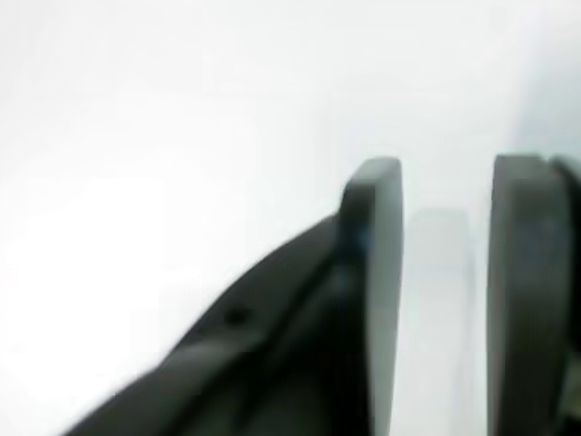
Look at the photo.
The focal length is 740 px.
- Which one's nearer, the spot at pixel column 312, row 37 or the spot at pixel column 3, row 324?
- Pretty sure it's the spot at pixel column 312, row 37.
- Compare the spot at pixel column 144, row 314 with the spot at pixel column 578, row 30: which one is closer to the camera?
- The nearer one is the spot at pixel column 578, row 30.
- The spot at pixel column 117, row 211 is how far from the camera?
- Around 6.8 inches.
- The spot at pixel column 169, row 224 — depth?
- That's 6.7 inches.
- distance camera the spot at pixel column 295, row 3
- The depth is 6.2 inches.
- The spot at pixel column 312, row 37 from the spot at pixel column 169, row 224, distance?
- It's about 2.0 inches.
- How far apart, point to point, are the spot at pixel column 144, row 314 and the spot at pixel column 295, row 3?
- Around 3.0 inches, point to point.
